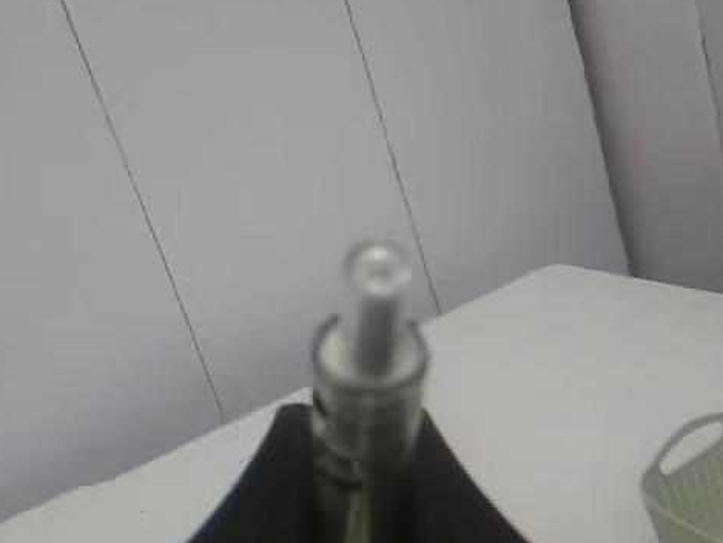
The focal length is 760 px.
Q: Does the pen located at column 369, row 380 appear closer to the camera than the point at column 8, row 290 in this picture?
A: yes
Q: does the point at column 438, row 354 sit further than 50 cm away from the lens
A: yes
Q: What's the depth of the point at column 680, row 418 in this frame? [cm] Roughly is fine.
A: around 75 cm
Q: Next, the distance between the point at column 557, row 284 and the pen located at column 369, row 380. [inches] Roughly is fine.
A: around 45 in
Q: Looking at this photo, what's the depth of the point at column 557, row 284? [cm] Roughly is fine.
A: around 118 cm
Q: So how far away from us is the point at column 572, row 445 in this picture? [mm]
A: around 762 mm
